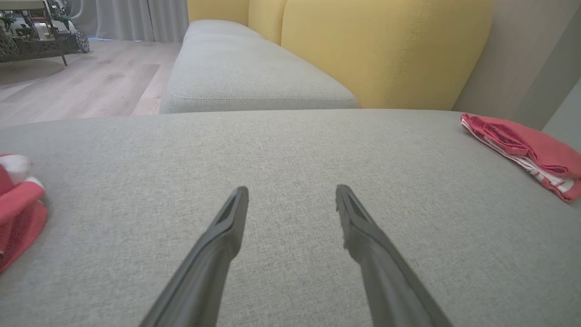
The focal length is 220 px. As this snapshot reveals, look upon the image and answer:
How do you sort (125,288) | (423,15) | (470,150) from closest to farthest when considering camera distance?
(125,288) → (470,150) → (423,15)

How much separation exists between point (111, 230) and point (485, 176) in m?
0.405

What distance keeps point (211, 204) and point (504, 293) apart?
24.5cm

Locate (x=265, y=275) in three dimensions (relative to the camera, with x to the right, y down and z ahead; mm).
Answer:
(-17, 69, 149)

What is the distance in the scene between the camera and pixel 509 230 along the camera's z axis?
0.210 metres

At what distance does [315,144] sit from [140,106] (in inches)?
52.28

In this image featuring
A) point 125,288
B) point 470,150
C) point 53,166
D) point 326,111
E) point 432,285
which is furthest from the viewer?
point 326,111

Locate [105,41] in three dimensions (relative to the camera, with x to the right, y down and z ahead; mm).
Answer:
(-2325, -1663, 2662)

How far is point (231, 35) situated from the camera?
1.300 m

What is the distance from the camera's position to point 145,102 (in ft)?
4.178

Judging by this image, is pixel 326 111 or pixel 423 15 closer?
pixel 326 111

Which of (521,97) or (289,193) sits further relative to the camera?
(521,97)

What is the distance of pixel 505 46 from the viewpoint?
596 mm

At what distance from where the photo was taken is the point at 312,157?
264 mm

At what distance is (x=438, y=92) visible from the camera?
0.666 metres

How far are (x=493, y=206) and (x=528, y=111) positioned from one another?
2.128ft

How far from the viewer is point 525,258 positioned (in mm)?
188

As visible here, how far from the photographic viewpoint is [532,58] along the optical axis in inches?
21.51

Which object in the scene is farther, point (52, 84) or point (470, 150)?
point (52, 84)

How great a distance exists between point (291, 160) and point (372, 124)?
190 mm

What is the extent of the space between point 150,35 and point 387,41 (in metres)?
3.549

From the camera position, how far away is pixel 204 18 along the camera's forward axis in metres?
2.310

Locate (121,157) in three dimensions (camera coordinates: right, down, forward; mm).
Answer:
(-178, -17, 230)
